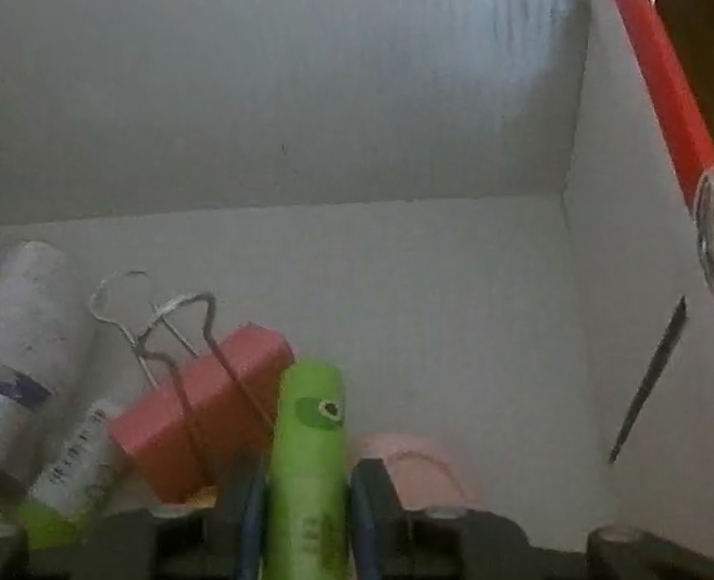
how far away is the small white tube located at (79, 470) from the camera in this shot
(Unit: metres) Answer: Somewhere near 0.206 metres.
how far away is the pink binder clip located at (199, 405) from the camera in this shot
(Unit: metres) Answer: Somewhere near 0.202 metres.
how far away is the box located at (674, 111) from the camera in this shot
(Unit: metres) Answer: Somewhere near 0.149 metres.
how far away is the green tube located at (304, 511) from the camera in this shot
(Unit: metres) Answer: Somewhere near 0.127 metres.
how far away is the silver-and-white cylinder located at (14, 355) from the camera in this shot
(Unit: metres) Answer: Somewhere near 0.205 metres.
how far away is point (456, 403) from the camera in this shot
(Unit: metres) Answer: Somewhere near 0.230 metres.
